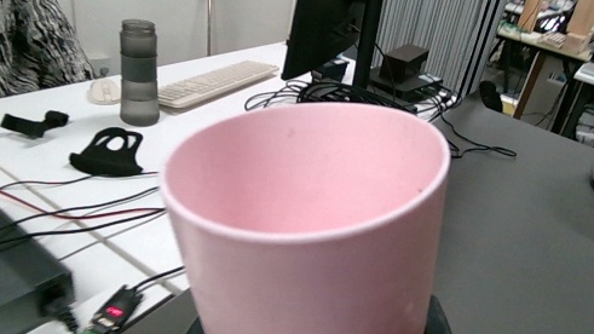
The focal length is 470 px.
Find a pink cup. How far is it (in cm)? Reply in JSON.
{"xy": [306, 205], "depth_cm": 15.4}
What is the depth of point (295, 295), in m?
0.092
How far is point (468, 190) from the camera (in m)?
1.015
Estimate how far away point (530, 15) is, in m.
2.797
